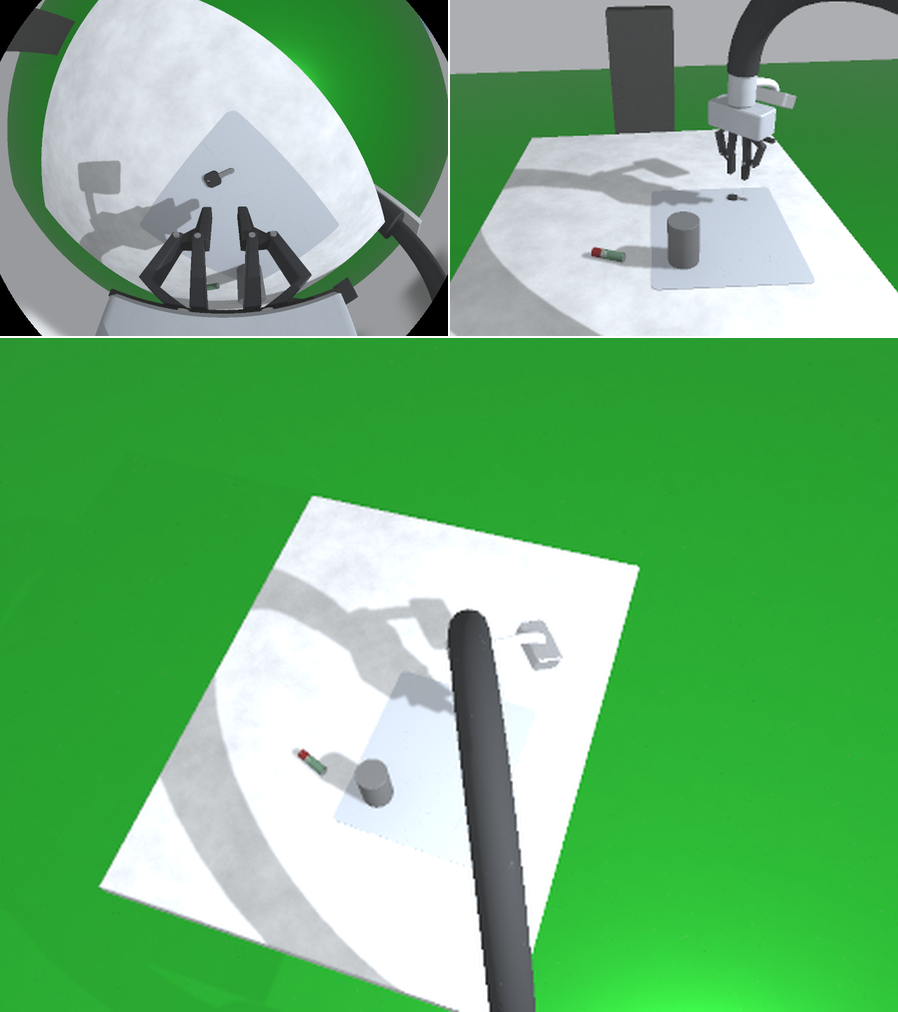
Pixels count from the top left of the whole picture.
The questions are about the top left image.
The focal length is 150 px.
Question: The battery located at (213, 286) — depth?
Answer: About 25.8 centimetres.

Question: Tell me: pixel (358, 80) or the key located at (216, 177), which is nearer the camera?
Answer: Closer: the key located at (216, 177)

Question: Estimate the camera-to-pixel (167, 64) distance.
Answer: About 13.4 centimetres from the camera.

